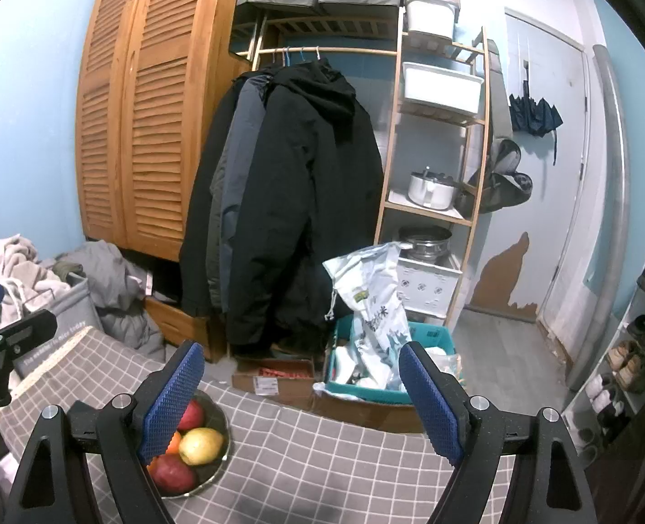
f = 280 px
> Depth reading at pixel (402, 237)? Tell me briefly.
930 millimetres.
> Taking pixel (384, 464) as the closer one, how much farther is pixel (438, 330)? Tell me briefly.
It's 407 millimetres farther away.
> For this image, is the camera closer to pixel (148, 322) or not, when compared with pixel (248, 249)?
nope
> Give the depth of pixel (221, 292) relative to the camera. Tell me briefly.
Looks like 712 millimetres.
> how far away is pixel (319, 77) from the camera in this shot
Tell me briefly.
The depth is 623 millimetres.
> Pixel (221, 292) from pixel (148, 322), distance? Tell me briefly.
roughly 519 millimetres
